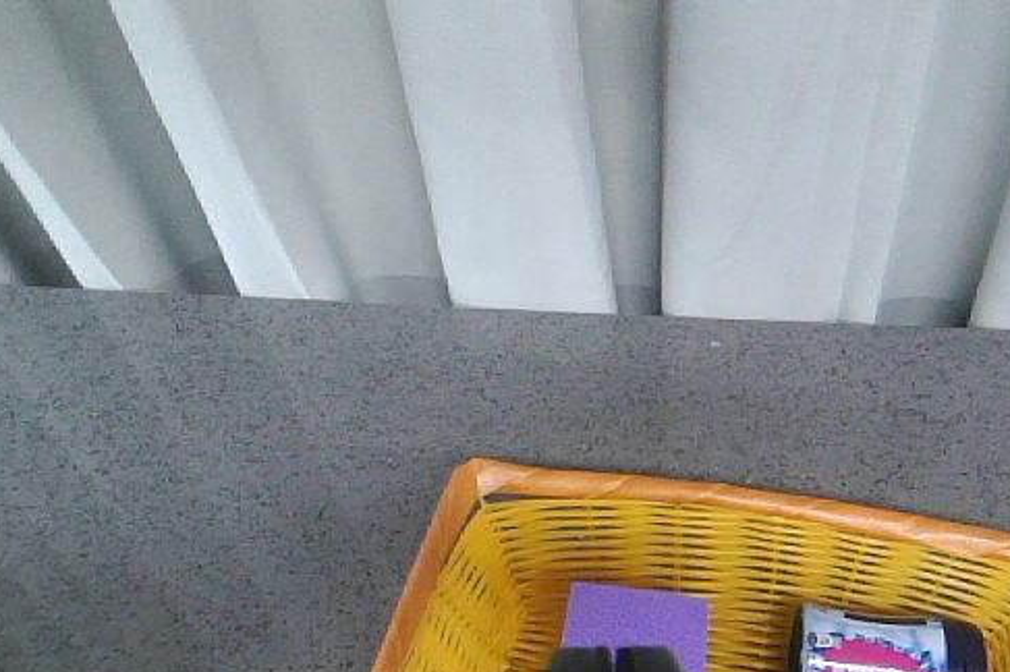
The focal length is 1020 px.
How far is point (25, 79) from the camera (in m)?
0.53
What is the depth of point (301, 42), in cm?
51.1
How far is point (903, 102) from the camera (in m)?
0.48
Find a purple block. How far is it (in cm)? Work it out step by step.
Pixel: (610, 617)
Endpoints: (568, 623), (709, 648)
Apparent size = √((709 − 568)² + (648 − 623)²) = 143 px
Actual size ≈ 5.9 cm
Depth = focal length × actual size ÷ apparent size = 1020 × 5.9 ÷ 143 = 42.1 cm
